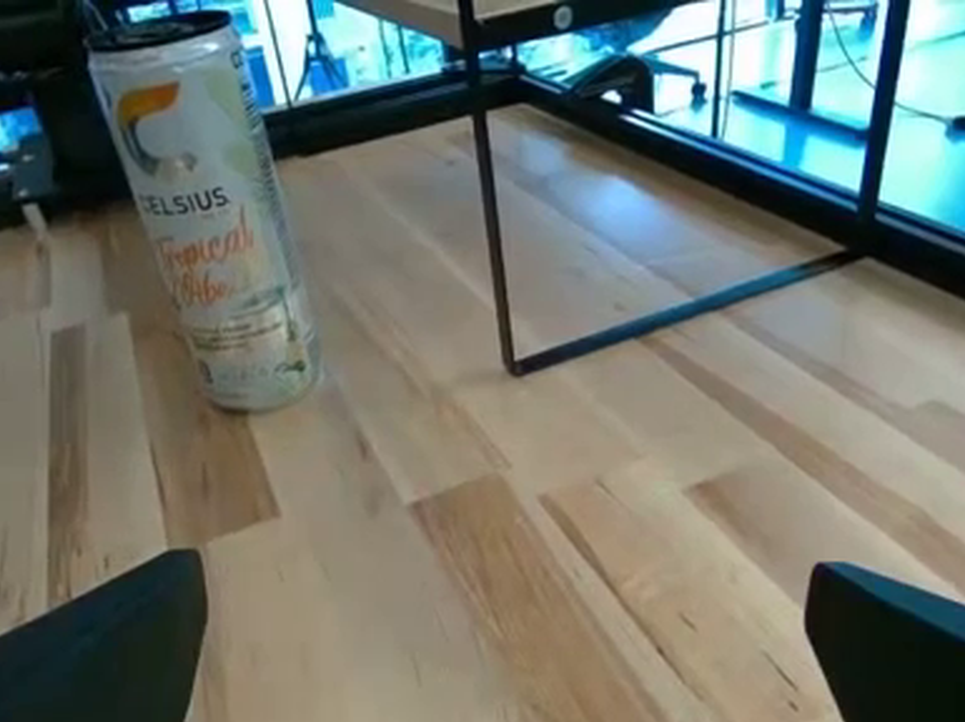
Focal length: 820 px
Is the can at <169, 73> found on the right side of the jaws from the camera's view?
no
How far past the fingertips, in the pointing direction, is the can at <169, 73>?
Something like 21.4 cm.
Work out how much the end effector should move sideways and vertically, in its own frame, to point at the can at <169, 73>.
Go 10.8 cm left and 8.0 cm up.
